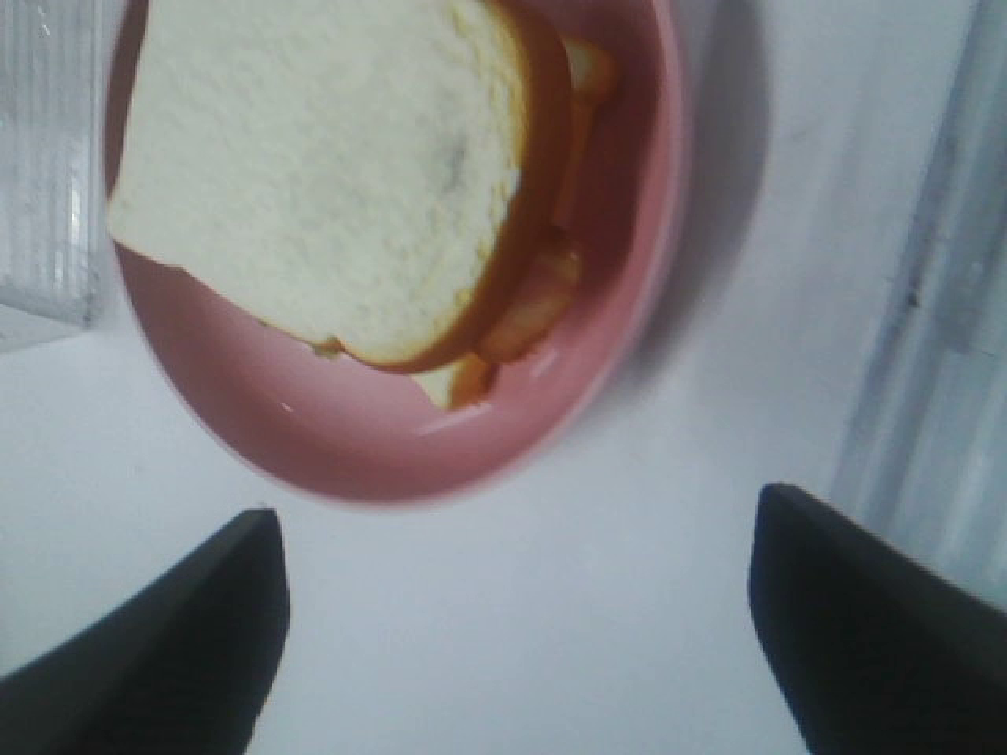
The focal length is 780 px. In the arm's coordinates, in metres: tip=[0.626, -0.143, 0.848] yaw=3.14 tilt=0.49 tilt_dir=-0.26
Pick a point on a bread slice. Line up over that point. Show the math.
Bread slice: at (348, 164)
Spot straight below the gripper: (677, 378)
Gap right in the picture ≈ -0.071 m
Gap up in the picture ≈ 0.056 m
Picture right, in the arm's axes = (cos(yaw), sin(yaw)) = (cos(3.14), sin(3.14)) = (-1.000, 0.002)
Picture up, in the arm's axes = (-sin(yaw), cos(yaw)) = (-0.002, -1.000)
Move = gap right * picture right + gap up * picture up = -0.071 * (-1.000, 0.002) + 0.056 * (-0.002, -1.000) = (0.071, -0.056) m
New position = tip + move = (0.626, -0.143) + (0.071, -0.056) = (0.697, -0.199) m
Length of the move = sqrt(0.071^2 + (-0.056)^2) = 0.090 m
Lined up to begin with (within 0.02 m)? 0.090 >= 0.02, so no
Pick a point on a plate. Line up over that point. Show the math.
Plate: at (337, 428)
Spot straight below the gripper: (677, 378)
Gap right in the picture ≈ -0.110 m
Gap up in the picture ≈ -0.030 m
Picture right, in the arm's axes = (cos(yaw), sin(yaw)) = (cos(3.14), sin(3.14)) = (-1.000, 0.002)
Picture up, in the arm's axes = (-sin(yaw), cos(yaw)) = (-0.002, -1.000)
Move = gap right * picture right + gap up * picture up = -0.110 * (-1.000, 0.002) + (-0.030) * (-0.002, -1.000) = (0.110, 0.030) m
New position = tip + move = (0.626, -0.143) + (0.110, 0.030) = (0.736, -0.113) m
Length of the move = sqrt(0.110^2 + 0.030^2) = 0.114 m
Lined up to begin with (within 0.02 m)? 0.114 >= 0.02, so no
